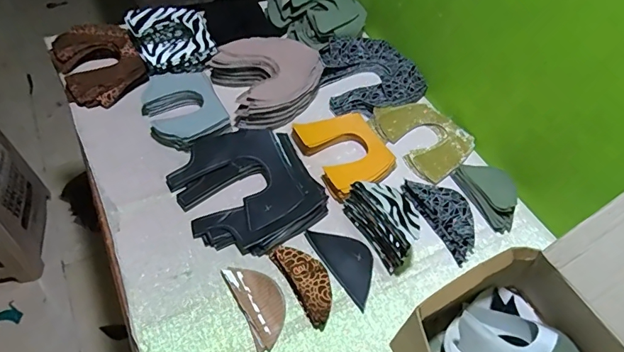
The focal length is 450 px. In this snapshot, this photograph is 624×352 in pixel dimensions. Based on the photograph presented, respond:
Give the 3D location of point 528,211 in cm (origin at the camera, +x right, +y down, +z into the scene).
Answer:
(33.8, 5.6, 69.7)

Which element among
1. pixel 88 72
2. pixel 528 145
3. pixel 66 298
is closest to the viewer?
pixel 528 145

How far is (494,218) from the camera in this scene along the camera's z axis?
2.232 feet

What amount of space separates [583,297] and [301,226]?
13.87 inches

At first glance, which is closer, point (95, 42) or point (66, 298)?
point (95, 42)

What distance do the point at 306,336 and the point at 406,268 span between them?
16.9cm

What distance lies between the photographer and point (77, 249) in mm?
1342

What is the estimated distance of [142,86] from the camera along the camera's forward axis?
2.538 ft

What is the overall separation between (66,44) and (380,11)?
59.3 cm

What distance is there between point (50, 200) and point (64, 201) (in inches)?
2.26

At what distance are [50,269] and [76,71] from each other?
0.78 meters

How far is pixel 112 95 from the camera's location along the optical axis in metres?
0.76

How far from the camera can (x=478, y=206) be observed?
0.69 meters

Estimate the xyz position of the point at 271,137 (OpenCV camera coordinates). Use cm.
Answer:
(-6.3, -6.0, 69.1)

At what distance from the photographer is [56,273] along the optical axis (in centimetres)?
131.5

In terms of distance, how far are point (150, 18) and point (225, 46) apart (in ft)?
0.51

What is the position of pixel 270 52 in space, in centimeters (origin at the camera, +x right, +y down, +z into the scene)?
(-7.5, -22.2, 80.6)

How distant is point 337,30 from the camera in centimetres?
86.5

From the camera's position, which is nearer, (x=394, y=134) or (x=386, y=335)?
(x=386, y=335)

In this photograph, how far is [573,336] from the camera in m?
0.55

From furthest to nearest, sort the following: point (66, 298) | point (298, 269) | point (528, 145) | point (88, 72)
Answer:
point (66, 298)
point (88, 72)
point (528, 145)
point (298, 269)

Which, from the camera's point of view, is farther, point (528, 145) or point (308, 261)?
point (528, 145)

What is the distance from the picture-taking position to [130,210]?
2.091ft
